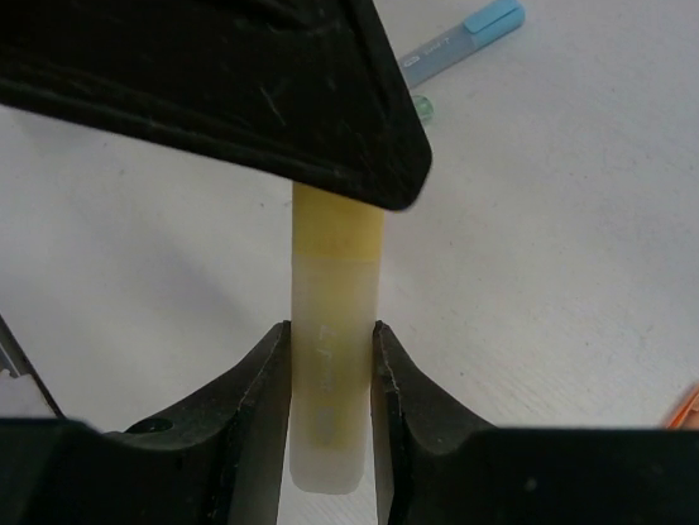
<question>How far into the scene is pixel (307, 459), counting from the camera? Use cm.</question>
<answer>14.6 cm</answer>
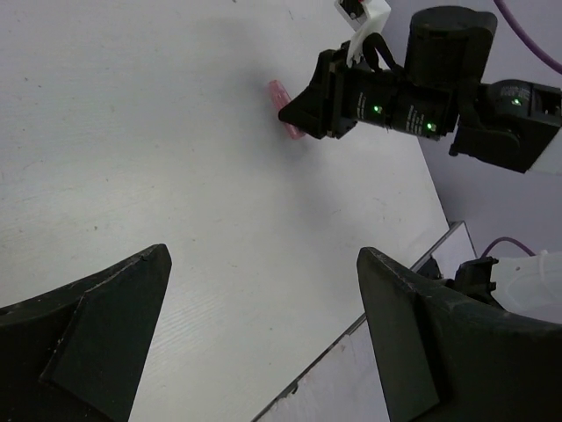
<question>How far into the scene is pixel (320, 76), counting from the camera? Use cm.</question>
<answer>39.0 cm</answer>
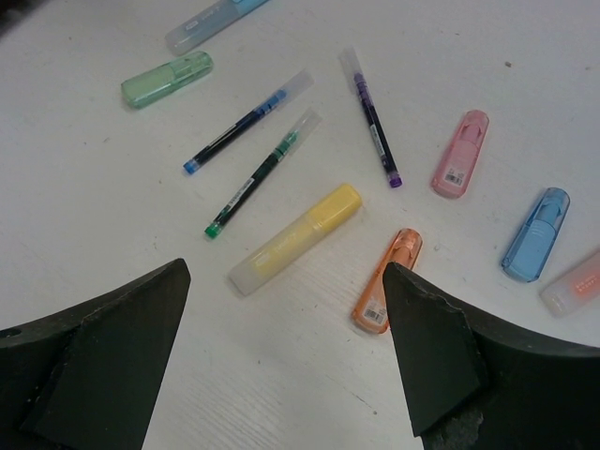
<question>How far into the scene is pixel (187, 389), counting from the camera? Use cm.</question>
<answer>26.6 cm</answer>
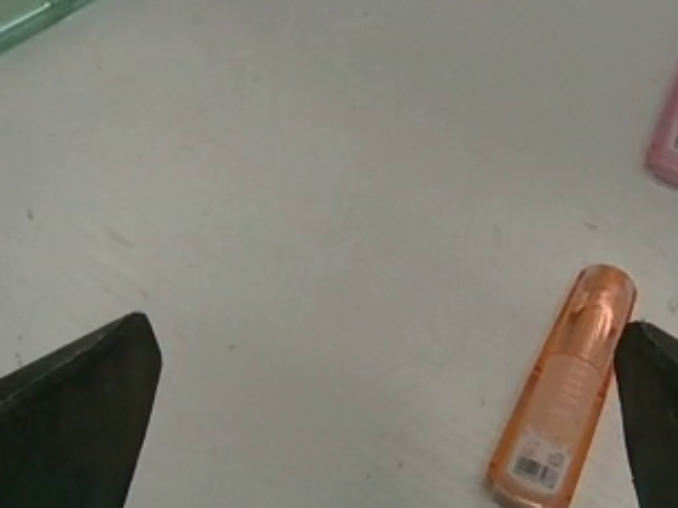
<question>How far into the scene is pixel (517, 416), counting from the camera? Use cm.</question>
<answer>26.7 cm</answer>
